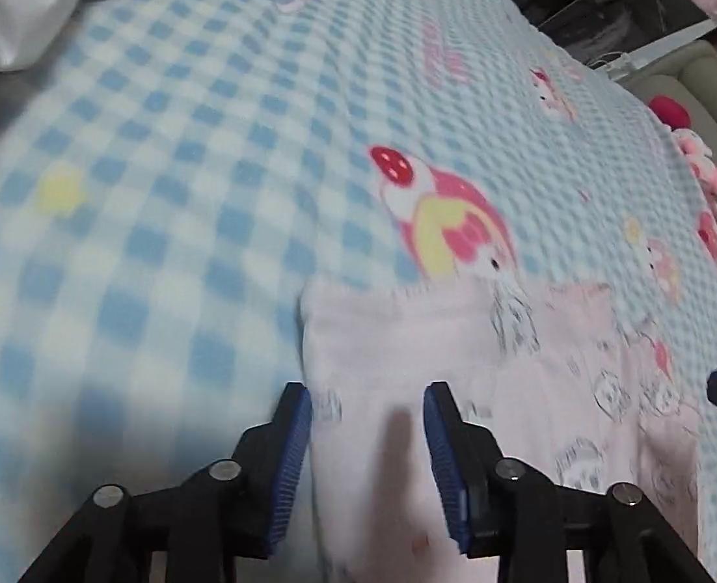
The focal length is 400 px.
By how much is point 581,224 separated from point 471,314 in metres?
0.27

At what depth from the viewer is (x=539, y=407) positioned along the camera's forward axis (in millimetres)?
186

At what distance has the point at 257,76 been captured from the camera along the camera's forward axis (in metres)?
0.20

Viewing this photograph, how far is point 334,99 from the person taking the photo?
0.23 m

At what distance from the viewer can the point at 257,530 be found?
6.5 centimetres

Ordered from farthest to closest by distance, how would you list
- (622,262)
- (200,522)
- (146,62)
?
(622,262)
(146,62)
(200,522)

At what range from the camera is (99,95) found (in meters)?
0.14

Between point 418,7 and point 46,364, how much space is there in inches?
23.58

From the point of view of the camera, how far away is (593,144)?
0.60 metres

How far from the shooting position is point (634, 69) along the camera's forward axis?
3.375 feet

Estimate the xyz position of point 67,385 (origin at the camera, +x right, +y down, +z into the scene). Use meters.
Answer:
(-0.078, 0.025, 0.085)

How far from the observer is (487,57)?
0.47 meters

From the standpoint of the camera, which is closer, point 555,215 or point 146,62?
point 146,62

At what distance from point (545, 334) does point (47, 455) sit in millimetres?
239

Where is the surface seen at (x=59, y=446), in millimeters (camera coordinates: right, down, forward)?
(-78, 40, 77)

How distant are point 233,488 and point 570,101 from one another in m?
0.87

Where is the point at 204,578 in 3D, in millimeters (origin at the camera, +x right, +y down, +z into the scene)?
(-25, 47, 49)

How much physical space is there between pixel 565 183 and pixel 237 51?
0.36 m

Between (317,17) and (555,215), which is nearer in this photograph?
(317,17)

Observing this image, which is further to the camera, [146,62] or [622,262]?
[622,262]

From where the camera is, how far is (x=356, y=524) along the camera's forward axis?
115 millimetres

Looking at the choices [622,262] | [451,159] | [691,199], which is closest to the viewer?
[451,159]
